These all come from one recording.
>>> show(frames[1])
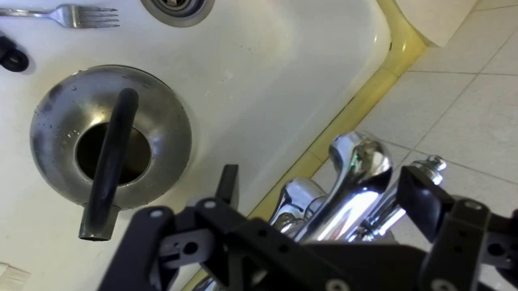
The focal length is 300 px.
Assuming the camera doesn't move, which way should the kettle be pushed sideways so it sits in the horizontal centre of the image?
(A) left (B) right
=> (B) right
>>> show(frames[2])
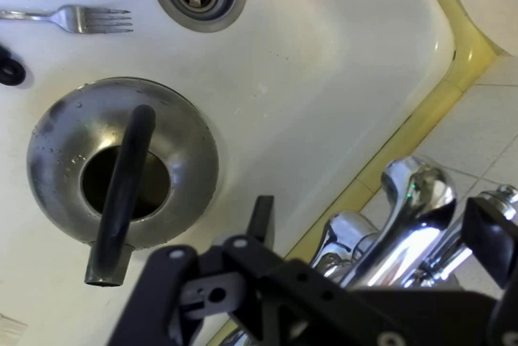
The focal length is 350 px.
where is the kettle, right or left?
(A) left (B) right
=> (A) left
